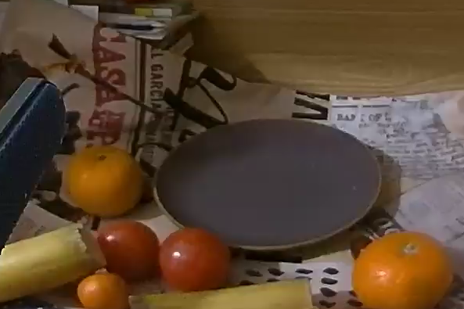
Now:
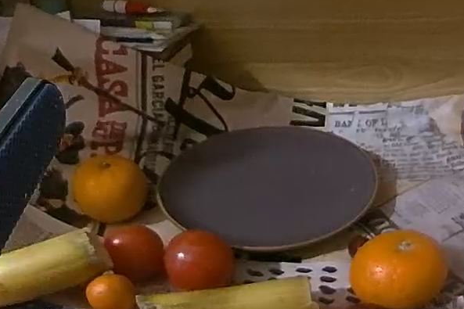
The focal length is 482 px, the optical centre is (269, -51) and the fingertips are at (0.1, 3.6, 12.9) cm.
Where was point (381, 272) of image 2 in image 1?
[384, 275]
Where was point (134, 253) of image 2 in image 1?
[128, 251]
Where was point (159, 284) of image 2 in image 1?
[153, 283]
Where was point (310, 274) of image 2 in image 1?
[310, 276]
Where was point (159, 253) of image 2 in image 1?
[154, 250]
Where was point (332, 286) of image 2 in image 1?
[334, 289]
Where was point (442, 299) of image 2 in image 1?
[446, 304]
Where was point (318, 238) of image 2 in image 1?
[319, 239]
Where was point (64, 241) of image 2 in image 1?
[56, 237]
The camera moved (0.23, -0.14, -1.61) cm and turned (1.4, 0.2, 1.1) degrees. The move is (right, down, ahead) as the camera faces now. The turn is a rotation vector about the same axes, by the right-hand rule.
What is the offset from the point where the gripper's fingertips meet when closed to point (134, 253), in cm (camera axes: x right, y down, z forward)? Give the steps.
Match in image 1: (128, 251)
Lens distortion: too large to triangulate
Estimated depth ≈ 28.3 cm
Right of the camera ≈ -9.6 cm
Down from the camera ≈ 21.6 cm
From the fingertips = (right, down, depth) - fingertips = (-9.6, 21.6, 28.3) - (0.1, 3.6, 12.9) = (-9.7, 18.0, 15.4) cm
If I closed now, would that point be between the fingertips? no
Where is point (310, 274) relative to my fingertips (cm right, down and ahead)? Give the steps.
Match in image 1: (310, 276)
Lens distortion: too large to triangulate
Estimated depth ≈ 29.1 cm
Right of the camera ≈ 2.9 cm
Down from the camera ≈ 23.6 cm
From the fingertips = (right, down, depth) - fingertips = (2.9, 23.6, 29.1) - (0.1, 3.6, 12.9) = (2.8, 20.0, 16.2) cm
If I closed now, would that point be between the fingertips? no
